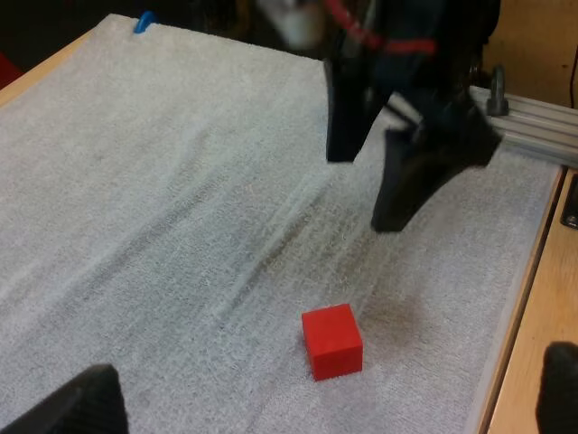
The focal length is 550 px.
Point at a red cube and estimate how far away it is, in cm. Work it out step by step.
Pixel: (334, 344)
Edges: (325, 308), (341, 374)
Apparent size = √((341 − 325)² + (374 − 308)²) = 68 px
True size ≈ 4.9 cm
Distance = focal length × true size / apparent size = 550 × 4.9 / 68 = 39.6 cm
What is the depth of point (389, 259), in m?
0.48
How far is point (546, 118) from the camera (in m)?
0.59
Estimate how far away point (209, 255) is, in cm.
50.1
